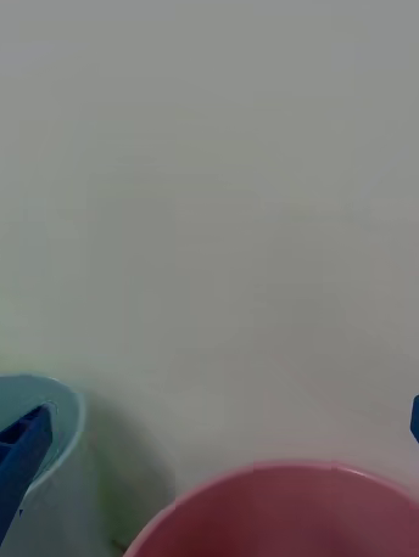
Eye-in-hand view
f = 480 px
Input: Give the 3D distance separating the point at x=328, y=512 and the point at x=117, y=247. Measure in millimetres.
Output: 205
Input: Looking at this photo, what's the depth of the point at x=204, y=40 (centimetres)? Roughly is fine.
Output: 23
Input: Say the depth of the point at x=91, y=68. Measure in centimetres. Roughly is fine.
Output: 28
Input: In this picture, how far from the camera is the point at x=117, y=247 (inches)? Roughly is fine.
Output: 13
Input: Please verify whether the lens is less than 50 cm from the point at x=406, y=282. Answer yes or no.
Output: Yes
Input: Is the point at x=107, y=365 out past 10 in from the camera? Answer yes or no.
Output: Yes
